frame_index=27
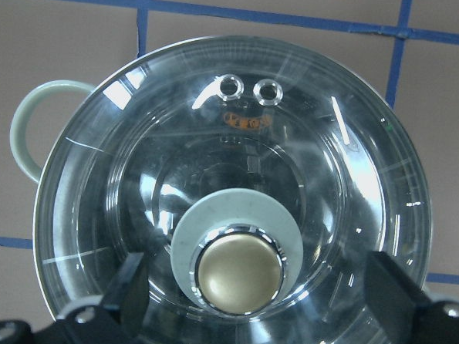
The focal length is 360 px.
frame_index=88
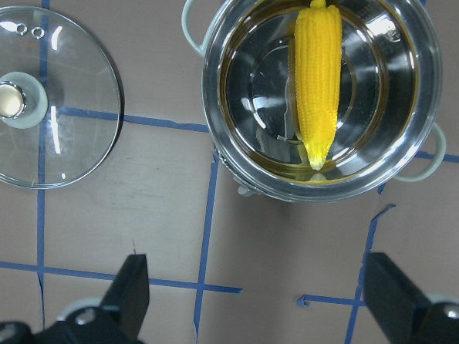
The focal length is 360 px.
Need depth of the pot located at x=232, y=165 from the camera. 35.6 centimetres
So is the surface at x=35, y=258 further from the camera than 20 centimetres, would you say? yep
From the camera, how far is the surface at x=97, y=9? 46.0 centimetres
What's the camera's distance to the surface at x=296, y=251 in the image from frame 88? 50.3 centimetres
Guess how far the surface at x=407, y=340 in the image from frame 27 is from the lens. 10.6 centimetres
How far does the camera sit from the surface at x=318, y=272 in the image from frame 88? 50.8 centimetres
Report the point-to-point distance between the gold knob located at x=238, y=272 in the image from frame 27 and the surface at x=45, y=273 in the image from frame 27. 10.7 centimetres
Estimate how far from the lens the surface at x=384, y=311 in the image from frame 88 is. 12.5 centimetres
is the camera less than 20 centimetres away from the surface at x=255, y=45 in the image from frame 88 nope
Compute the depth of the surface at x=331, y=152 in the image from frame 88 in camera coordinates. 43.3 centimetres
